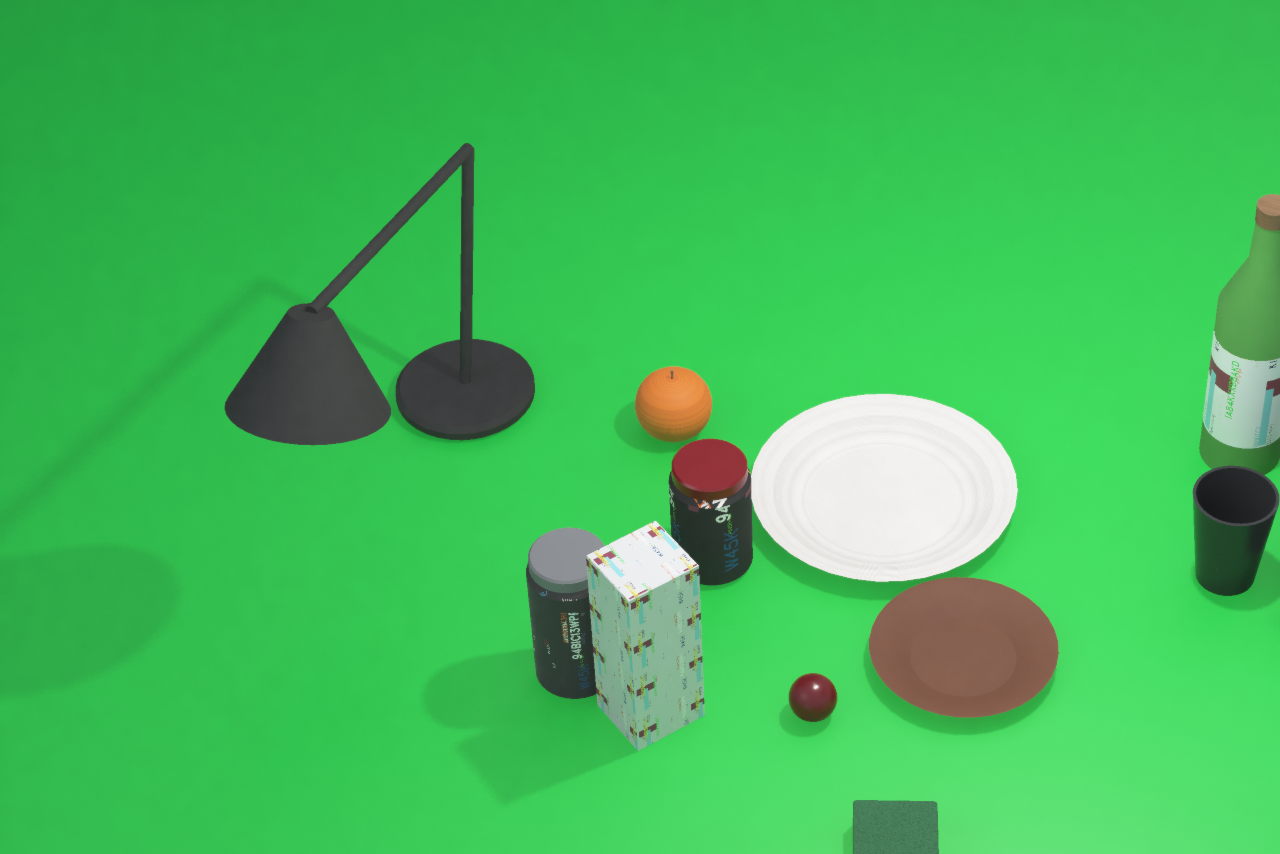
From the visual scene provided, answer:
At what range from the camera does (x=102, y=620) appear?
8.697 feet

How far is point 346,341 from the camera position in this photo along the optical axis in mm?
2453

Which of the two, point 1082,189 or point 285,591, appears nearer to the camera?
point 285,591

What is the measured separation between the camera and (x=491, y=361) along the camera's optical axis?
2.858 meters

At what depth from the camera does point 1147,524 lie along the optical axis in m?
2.684

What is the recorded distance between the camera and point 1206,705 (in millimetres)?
2522

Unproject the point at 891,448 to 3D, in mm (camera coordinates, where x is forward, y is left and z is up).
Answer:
(2765, -240, -21)

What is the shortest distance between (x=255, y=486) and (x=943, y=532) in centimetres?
65.7

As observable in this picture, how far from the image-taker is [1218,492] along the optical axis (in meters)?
2.604

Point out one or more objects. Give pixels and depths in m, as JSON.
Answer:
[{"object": "plate", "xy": [883, 487], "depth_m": 2.728}]

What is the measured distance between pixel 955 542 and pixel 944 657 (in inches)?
5.41

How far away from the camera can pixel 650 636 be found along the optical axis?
2425mm

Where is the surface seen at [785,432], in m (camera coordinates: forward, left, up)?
(2.762, -0.139, -0.005)

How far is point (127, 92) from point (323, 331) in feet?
2.977

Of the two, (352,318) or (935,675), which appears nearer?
(935,675)

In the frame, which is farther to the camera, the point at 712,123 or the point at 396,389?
the point at 712,123

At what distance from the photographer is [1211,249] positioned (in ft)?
9.722

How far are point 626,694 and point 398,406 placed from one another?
0.486 meters
